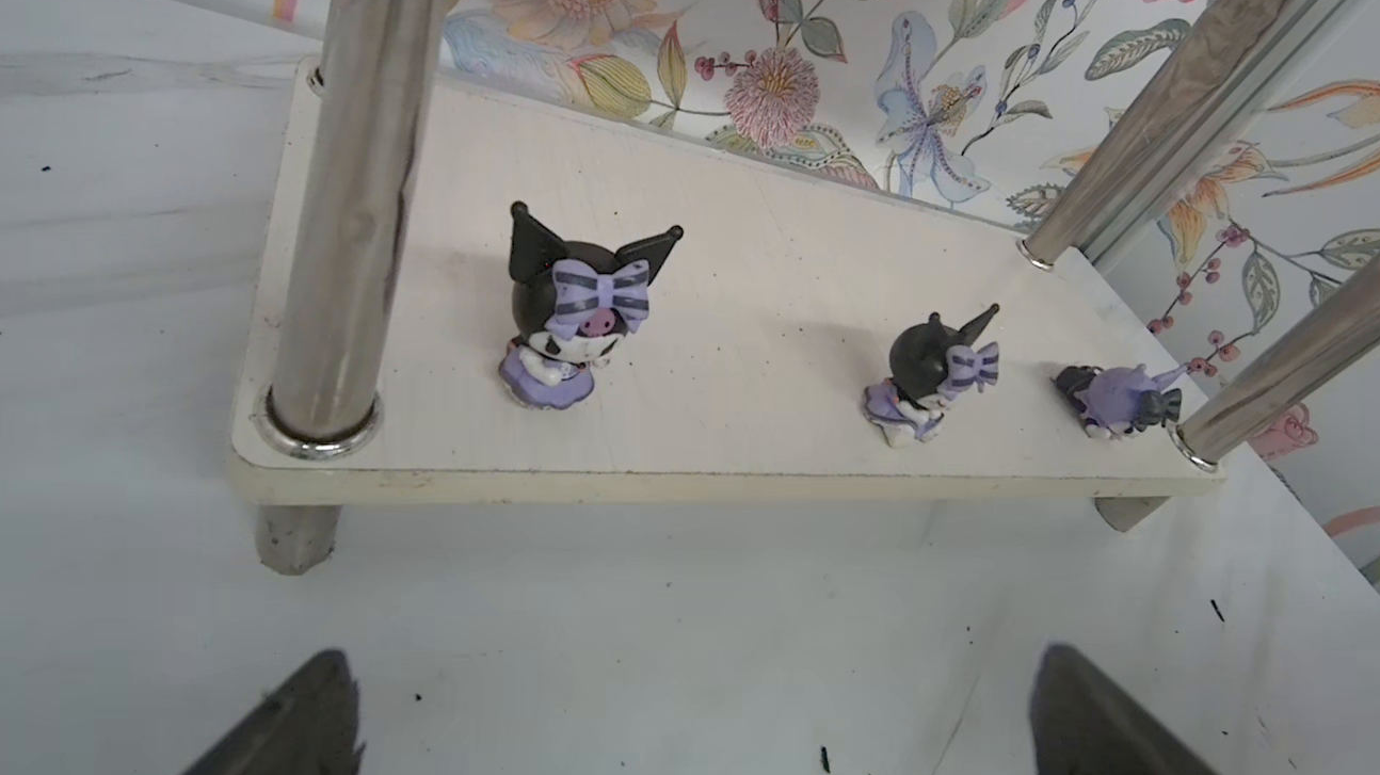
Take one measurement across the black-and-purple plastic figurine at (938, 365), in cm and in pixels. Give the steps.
Physical span ~ 6.1 cm
Endpoints: (872, 421), (988, 324)
Apparent span = sqrt((988 - 872)**2 + (421 - 324)**2) = 151 px
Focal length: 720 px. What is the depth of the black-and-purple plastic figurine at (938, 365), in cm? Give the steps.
Depth = focal length * physical span / apparent span = 720 * 6.1 / 151 = 29.1 cm
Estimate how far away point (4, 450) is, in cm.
21.7
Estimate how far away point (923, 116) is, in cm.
69.0
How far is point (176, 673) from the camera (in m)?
0.20
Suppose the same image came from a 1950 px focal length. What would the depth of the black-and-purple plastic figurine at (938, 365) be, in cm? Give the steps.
Depth = focal length * physical span / apparent span = 1950 * 6.1 / 151 = 78.8 cm
